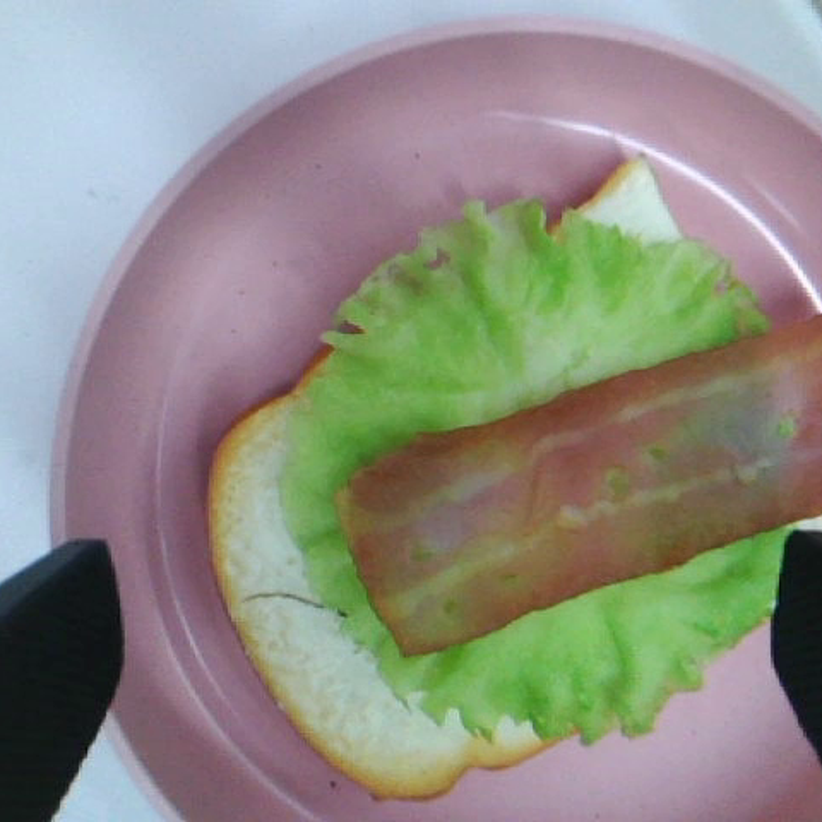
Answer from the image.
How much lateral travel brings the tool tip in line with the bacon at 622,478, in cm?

3.5 centimeters to the right

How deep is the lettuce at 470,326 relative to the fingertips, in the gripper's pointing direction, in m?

Around 0.074 meters

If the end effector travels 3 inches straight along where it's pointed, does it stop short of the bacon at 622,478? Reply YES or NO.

NO

